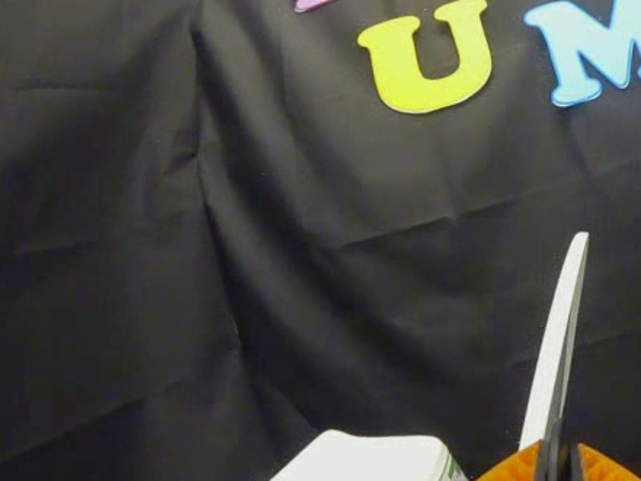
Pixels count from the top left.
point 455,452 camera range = 41.1in
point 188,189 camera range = 49.3in
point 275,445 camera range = 43.1in
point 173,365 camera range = 40.6in
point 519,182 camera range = 36.8in
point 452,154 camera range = 39.3in
